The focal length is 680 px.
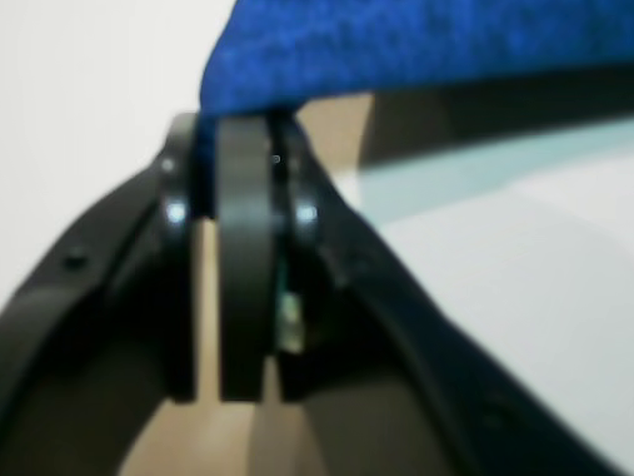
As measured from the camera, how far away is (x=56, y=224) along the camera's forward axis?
0.604 ft

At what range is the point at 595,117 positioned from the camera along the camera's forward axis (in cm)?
12.5

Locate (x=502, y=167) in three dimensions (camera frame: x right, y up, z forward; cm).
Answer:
(3.4, 1.4, 13.2)

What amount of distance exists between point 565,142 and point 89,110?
120 millimetres

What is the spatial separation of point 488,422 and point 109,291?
4.3 centimetres

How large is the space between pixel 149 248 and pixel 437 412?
4.2 centimetres

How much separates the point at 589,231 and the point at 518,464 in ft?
0.24

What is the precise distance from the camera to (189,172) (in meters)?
0.10

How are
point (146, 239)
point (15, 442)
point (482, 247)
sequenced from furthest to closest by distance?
point (482, 247)
point (146, 239)
point (15, 442)

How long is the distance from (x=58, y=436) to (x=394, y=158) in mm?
93

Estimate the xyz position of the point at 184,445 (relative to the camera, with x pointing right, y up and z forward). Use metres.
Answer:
(-0.032, -0.049, 0.162)

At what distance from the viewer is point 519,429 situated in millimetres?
64

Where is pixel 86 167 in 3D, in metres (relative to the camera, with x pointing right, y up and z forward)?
(-0.063, 0.019, 0.179)

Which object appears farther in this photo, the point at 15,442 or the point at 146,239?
the point at 146,239

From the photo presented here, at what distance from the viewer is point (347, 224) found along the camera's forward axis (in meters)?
0.09

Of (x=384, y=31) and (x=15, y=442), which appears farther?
(x=384, y=31)

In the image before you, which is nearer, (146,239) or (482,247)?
(146,239)

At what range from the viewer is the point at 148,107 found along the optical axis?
16.8cm

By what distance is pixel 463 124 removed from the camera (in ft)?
0.45

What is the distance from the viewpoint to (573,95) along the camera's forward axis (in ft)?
0.42

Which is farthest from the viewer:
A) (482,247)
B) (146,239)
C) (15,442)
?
(482,247)

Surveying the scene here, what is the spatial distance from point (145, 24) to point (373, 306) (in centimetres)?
12.2

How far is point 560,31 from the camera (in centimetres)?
11.3
